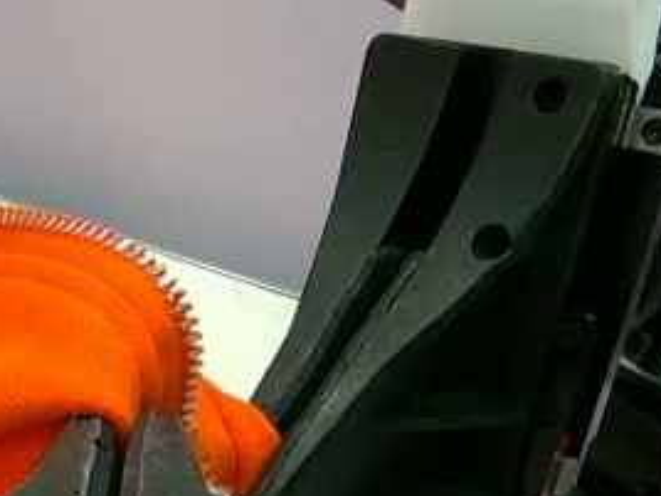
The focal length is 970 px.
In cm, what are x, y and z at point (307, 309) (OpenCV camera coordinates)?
(-0.5, 1.3, 20.2)

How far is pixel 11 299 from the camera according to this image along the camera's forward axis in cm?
14.6

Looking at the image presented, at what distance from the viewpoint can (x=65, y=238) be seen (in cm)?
15.4

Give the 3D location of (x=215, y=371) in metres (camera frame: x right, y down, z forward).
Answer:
(-0.074, 0.079, 0.615)

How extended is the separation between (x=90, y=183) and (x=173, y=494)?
0.723 metres

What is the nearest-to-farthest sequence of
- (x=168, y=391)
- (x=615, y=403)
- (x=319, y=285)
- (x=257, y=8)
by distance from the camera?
(x=168, y=391) < (x=319, y=285) < (x=615, y=403) < (x=257, y=8)

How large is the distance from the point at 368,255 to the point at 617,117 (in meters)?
0.058

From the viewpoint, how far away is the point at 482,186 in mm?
208

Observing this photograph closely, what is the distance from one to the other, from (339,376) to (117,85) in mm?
624

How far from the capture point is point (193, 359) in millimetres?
150

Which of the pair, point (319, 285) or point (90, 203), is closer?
point (319, 285)

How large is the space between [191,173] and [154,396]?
0.654m

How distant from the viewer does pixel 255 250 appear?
800mm

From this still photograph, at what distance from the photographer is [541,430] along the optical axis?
222 mm

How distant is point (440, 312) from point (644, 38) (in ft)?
0.272

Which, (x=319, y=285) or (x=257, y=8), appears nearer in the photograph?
(x=319, y=285)

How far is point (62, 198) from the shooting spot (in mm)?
804

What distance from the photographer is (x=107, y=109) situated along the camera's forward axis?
775mm

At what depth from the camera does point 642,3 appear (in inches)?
8.94

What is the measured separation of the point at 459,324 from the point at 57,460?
117mm

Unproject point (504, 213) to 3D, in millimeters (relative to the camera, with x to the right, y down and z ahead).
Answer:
(34, -7, 204)

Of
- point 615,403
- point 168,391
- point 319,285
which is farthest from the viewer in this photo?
point 615,403
